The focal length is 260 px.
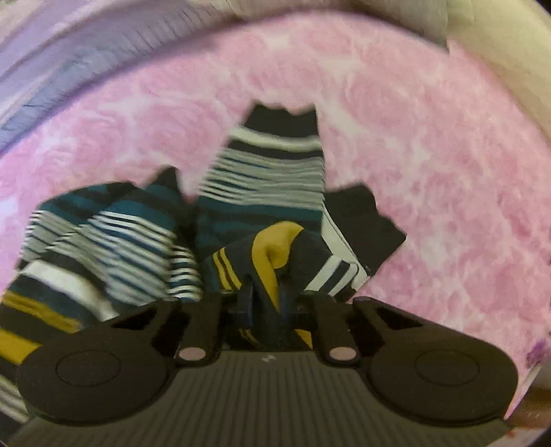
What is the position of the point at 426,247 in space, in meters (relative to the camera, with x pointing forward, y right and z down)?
(0.235, 0.164, 0.030)

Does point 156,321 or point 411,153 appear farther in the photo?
point 411,153

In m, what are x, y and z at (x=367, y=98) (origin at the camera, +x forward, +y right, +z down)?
(0.309, 0.133, -0.166)

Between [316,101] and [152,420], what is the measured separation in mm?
336

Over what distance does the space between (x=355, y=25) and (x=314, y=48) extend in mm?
164

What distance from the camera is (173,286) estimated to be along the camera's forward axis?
0.583ft

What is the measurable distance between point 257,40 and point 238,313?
419 mm

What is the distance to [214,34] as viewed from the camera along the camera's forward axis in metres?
0.357

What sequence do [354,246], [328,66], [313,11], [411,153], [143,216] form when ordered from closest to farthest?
[143,216] < [354,246] < [411,153] < [328,66] < [313,11]

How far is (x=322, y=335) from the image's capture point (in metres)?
0.068

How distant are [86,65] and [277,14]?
363mm

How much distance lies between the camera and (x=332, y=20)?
0.394 meters

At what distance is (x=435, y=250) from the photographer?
233 mm

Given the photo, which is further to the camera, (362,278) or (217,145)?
(217,145)

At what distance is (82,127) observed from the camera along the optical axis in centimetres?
28.2

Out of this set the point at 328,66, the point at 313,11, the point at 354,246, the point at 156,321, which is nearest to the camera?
the point at 156,321

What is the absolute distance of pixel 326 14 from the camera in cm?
40.5

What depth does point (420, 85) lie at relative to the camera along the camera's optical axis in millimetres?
333

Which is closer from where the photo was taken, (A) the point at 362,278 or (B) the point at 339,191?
(A) the point at 362,278

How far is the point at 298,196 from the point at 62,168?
1.032ft

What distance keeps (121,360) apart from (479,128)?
0.507 m

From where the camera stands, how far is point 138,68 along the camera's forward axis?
0.322 metres

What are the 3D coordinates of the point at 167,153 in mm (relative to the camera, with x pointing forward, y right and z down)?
(267, -117, -74)
